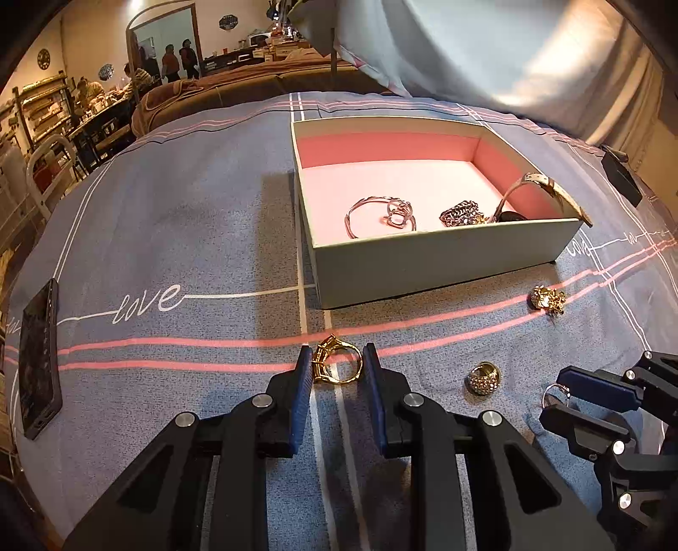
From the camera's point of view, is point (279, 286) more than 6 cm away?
yes
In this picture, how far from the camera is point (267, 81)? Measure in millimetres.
757 mm
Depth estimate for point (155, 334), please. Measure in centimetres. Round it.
12 cm
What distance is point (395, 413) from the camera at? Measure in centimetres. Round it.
8 cm
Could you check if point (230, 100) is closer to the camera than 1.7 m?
yes
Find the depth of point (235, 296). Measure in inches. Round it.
6 in
